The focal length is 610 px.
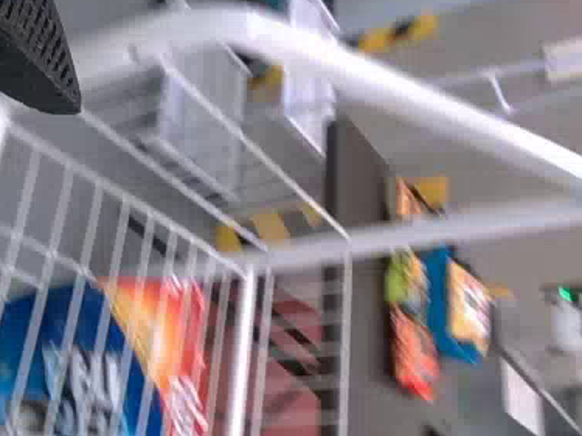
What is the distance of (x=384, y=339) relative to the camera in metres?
1.24

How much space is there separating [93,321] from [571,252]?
5.545 feet

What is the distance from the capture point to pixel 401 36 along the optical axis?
2.04m

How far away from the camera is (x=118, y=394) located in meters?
0.43

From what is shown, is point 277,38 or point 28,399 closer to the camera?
point 277,38

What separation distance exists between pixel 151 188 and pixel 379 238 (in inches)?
57.04

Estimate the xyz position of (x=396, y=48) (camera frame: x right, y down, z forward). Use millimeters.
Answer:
(348, -554, 2045)

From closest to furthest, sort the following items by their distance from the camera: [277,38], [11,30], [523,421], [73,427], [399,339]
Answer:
[11,30]
[277,38]
[73,427]
[399,339]
[523,421]

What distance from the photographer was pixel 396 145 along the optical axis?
5.903ft

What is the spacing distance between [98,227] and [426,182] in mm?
905

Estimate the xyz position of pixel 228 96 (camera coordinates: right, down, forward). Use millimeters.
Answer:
(-214, -419, 2199)

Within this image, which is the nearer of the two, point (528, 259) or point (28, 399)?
point (28, 399)

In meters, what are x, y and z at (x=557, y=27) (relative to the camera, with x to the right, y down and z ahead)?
(0.766, -0.548, 1.757)

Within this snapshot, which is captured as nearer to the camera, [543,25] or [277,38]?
[277,38]

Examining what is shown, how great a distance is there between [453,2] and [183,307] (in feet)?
5.90

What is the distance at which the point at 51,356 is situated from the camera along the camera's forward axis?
0.42 m

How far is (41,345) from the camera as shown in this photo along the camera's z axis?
1.404 feet

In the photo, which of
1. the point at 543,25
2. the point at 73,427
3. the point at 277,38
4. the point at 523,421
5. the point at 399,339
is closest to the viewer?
the point at 277,38

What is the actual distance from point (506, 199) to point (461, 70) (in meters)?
0.45

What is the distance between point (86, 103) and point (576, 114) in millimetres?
1300

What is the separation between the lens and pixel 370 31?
2134 mm

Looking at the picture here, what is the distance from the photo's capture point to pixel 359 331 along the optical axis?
115.2 centimetres

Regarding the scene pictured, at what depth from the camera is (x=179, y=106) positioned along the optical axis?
6.255 ft
